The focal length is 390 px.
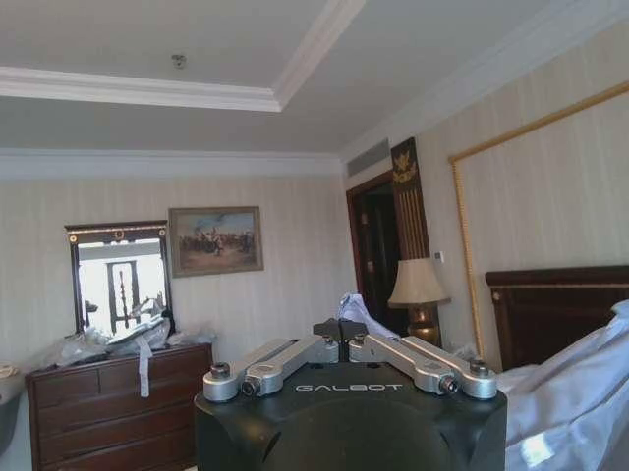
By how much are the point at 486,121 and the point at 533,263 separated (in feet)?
3.018

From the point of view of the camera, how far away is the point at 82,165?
3.154 m

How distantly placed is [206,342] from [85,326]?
3.195ft

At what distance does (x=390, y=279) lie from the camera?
3.910 meters

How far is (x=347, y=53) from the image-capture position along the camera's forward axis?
213.9cm

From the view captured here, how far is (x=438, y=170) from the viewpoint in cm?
282.1

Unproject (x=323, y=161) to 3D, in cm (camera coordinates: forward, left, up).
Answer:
(407.5, -8.0, 83.3)

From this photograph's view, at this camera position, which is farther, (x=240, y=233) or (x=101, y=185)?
(x=240, y=233)

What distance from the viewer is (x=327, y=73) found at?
234.6 cm

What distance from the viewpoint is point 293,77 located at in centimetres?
251.3

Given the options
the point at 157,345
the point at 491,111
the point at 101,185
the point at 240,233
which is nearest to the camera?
the point at 491,111

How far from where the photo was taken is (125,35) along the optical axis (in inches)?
77.59

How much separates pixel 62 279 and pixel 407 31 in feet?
9.842

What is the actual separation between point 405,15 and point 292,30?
610 millimetres

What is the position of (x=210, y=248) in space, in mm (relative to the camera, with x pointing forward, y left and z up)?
(3494, 950, -74)

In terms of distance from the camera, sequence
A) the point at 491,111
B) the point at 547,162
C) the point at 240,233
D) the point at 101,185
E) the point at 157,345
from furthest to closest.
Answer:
the point at 240,233 → the point at 101,185 → the point at 157,345 → the point at 491,111 → the point at 547,162

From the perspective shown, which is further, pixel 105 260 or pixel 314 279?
pixel 314 279

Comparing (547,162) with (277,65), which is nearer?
(547,162)

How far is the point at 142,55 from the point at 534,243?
2.437 meters

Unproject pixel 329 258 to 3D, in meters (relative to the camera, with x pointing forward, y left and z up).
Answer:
(3.975, -0.138, -0.184)

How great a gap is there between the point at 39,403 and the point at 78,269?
3.274 feet

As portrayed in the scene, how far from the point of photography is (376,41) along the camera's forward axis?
80.68 inches

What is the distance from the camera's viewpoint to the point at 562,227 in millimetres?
2002
